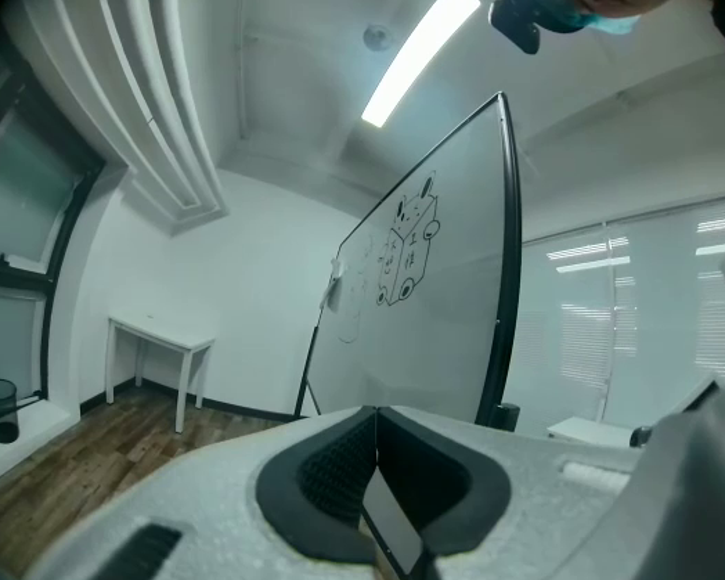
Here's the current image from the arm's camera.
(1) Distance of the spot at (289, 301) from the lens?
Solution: About 2197 mm.
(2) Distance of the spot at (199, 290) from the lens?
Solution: About 1875 mm.
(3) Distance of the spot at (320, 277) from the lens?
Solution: About 2338 mm.
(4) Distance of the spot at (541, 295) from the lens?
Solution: About 1542 mm.
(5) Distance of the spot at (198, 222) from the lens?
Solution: About 1926 mm.
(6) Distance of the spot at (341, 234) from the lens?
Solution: About 2493 mm.
